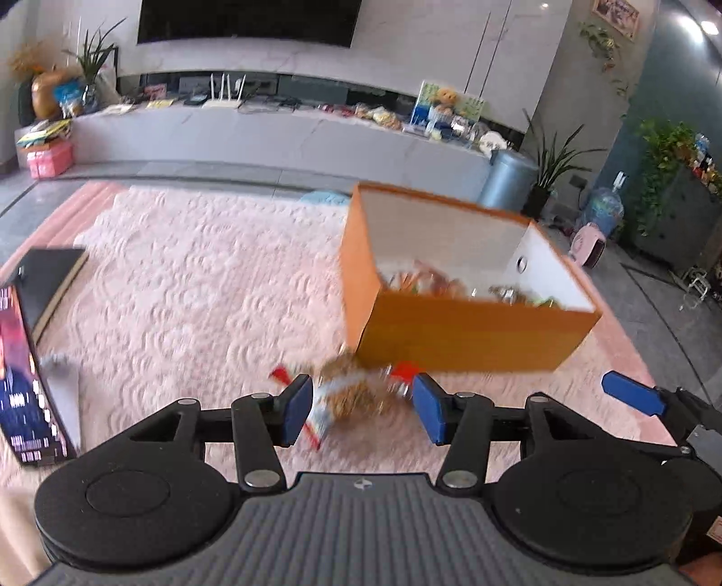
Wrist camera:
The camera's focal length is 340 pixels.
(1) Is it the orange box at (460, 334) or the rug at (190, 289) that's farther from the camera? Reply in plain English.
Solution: The rug.
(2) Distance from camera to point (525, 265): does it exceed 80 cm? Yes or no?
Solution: no
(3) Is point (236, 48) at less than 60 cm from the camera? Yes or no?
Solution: no
